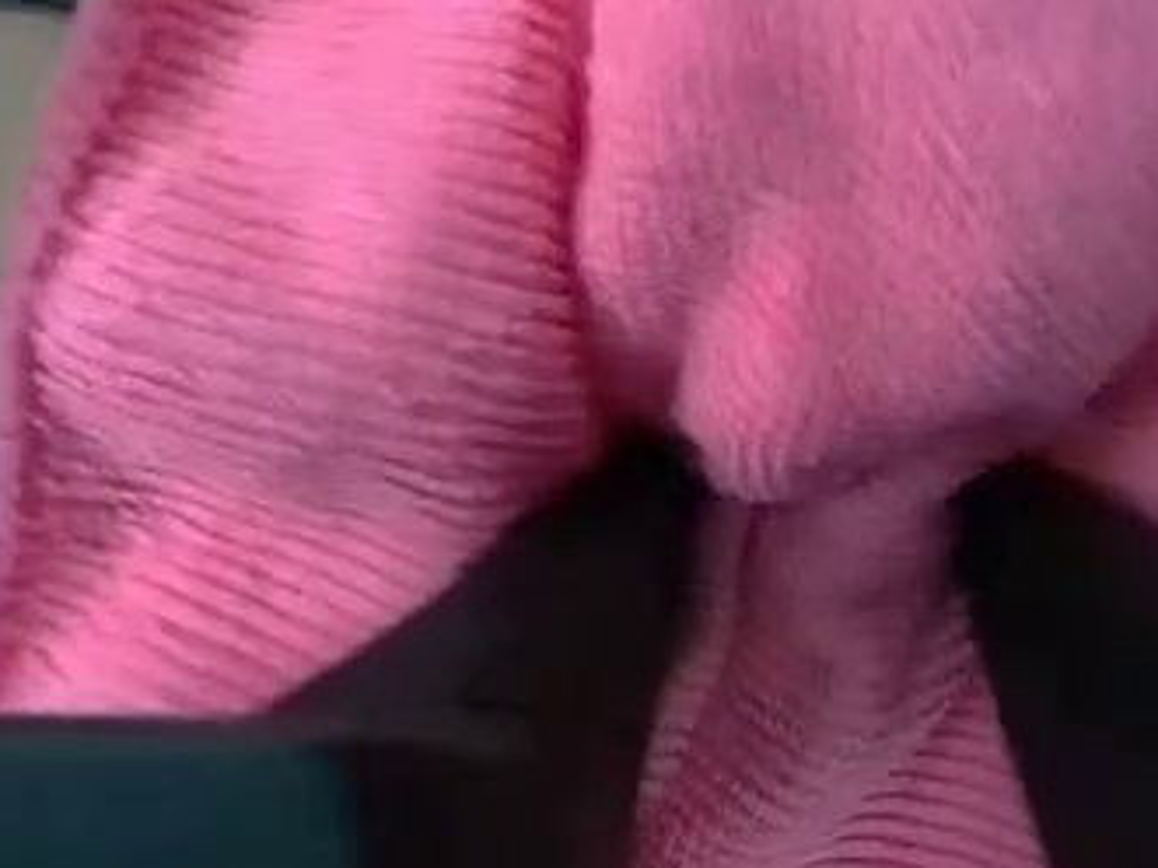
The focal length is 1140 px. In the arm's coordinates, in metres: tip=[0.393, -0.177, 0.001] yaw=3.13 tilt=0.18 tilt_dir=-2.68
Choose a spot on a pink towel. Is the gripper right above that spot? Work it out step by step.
Pink towel: at (792, 484)
Going straight down, the gripper lands at: (832, 497)
Error right in the image ≈ -0.008 m
Error up in the image ≈ 0.009 m
Image right, in the arm's axes = (cos(yaw), sin(yaw)) = (cos(3.13), sin(3.13)) = (-1.000, 0.012)
Image up, in the arm's axes = (-sin(yaw), cos(yaw)) = (-0.012, -1.000)
Move = error right · image right + error up · image up = -0.008 · (-1.000, 0.012) + 0.009 · (-0.012, -1.000) = (0.008, -0.009) m
Goal = tip + move = (0.393, -0.177) + (0.008, -0.009) = (0.401, -0.186) m
Distance to move = √(0.008² + (-0.009)²) = 0.012 m
Lined up (within 0.02 m)? 0.012 < 0.02, so yes
